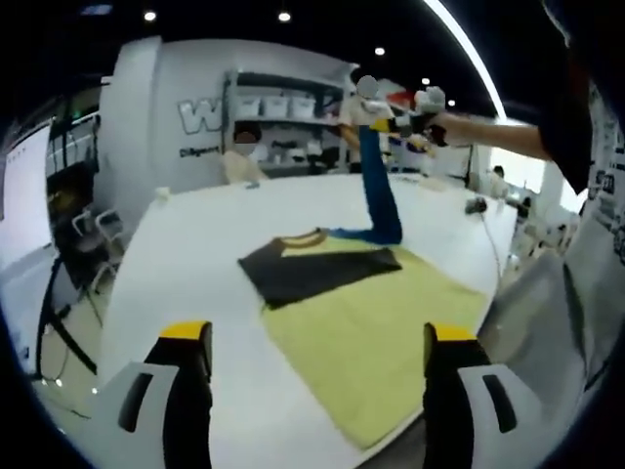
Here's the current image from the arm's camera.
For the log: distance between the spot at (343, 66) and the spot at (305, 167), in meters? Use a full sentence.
The vector from the spot at (343, 66) to the spot at (305, 167) has a length of 1.80 metres.

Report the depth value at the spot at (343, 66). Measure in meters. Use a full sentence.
Seen from the camera, the spot at (343, 66) lies at a depth of 2.36 metres.

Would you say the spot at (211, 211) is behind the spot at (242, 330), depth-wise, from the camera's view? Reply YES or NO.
YES

